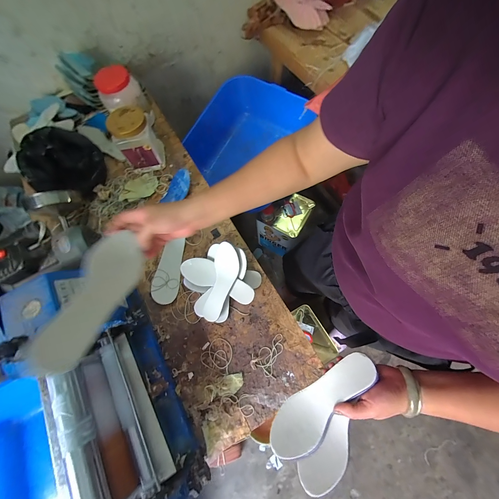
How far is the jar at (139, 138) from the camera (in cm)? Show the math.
Edges: (121, 107), (153, 170)
Actual size ≈ 24.2 cm
Size in pixels = √((153 - 121)² + (170 - 107)²) = 71 px
Focal length ≈ 220 px
Distance = focal length × actual size / size in pixels = 220 × 24.2 / 71 = 75.0 cm
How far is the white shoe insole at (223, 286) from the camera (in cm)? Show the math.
Edges: (231, 244), (214, 322)
Actual size ≈ 21.9 cm
Size in pixels = √((231 - 214)² + (322 - 244)²) = 80 px
Distance = focal length × actual size / size in pixels = 220 × 21.9 / 80 = 60.2 cm
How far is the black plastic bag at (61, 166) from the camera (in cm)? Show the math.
Edges: (16, 161), (105, 161)
Actual size ≈ 30.9 cm
Size in pixels = 105 - 16 = 89 px
Distance = focal length × actual size / size in pixels = 220 × 30.9 / 89 = 76.4 cm
